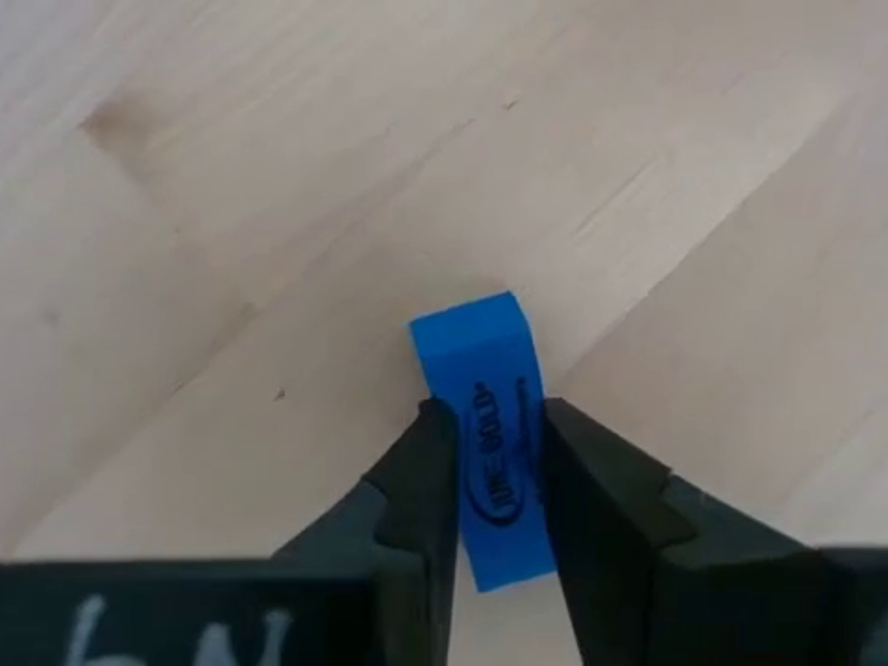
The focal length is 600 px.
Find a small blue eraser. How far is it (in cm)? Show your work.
Pixel: (476, 352)
Opposite edges: (463, 303), (532, 578)
Size in pixels = sqrt((532 - 463)**2 + (578 - 303)**2) = 284 px
Real size ~ 4.6 cm
Distance = focal length * real size / size in pixels = 600 * 4.6 / 284 = 9.7 cm
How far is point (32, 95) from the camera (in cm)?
10.0
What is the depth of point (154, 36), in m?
0.10
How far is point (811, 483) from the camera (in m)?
0.11
